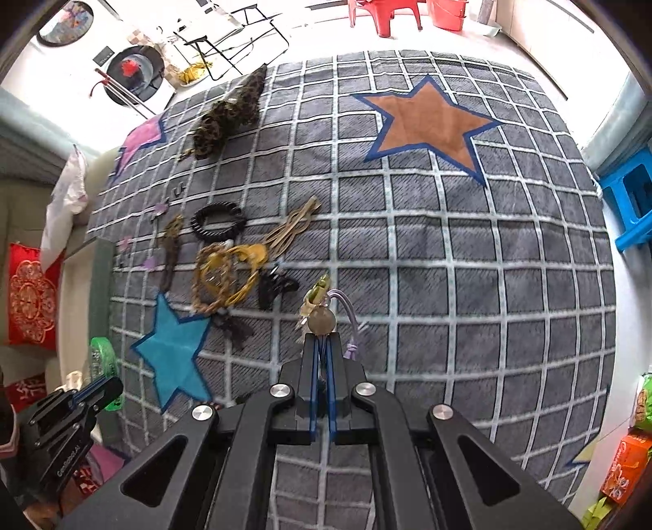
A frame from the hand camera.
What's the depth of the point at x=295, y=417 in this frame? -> about 7.1 cm
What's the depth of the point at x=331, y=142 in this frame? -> about 21.1 cm
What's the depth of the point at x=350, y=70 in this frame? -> about 23.2 cm
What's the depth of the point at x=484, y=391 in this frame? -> about 13.8 cm
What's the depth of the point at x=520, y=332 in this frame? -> about 13.8 cm
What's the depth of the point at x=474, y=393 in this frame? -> about 14.0 cm
